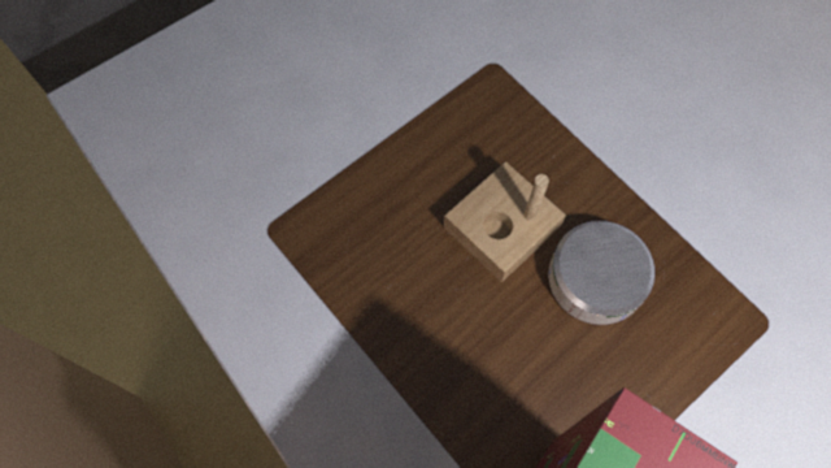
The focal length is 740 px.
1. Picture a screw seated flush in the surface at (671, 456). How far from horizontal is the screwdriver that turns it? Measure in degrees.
about 90°
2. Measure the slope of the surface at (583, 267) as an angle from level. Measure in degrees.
about 0°
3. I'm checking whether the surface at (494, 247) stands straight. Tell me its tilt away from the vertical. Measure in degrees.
about 90°
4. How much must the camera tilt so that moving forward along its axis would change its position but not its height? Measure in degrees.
about 67°
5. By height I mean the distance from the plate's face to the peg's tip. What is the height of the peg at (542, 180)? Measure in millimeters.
about 69 millimetres
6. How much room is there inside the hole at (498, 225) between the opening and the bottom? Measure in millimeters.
about 19 millimetres
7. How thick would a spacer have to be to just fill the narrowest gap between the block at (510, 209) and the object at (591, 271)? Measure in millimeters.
about 13 millimetres
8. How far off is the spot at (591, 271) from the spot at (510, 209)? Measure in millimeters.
about 88 millimetres
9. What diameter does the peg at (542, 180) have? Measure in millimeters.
about 11 millimetres
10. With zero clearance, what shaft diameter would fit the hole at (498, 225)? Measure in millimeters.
about 26 millimetres
